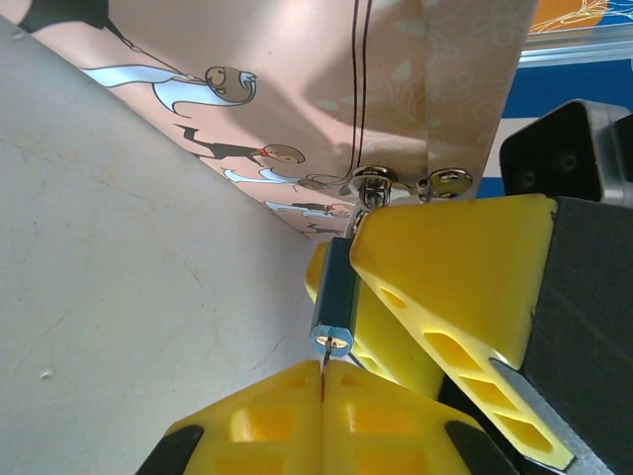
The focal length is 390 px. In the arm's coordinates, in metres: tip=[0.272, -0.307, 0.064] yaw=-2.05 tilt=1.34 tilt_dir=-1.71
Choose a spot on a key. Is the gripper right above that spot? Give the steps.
Key: at (323, 369)
Where the gripper would land: (323, 381)
Offset right in the picture ≈ -0.007 m
Offset up in the picture ≈ 0.007 m
Picture right, in the arm's axes = (cos(yaw), sin(yaw)) = (cos(-2.05), sin(-2.05)) = (-0.461, -0.887)
Picture up, in the arm's axes = (-sin(yaw), cos(yaw)) = (0.887, -0.461)
Move = offset right * picture right + offset up * picture up = -0.007 * (-0.461, -0.887) + 0.007 * (0.887, -0.461) = (0.009, 0.003) m
Goal = tip + move = (0.272, -0.307) + (0.009, 0.003) = (0.281, -0.304) m
Distance to move = sqrt(0.009^2 + 0.003^2) = 0.009 m
Lined up (within 0.02 m)? 0.009 < 0.02, so yes
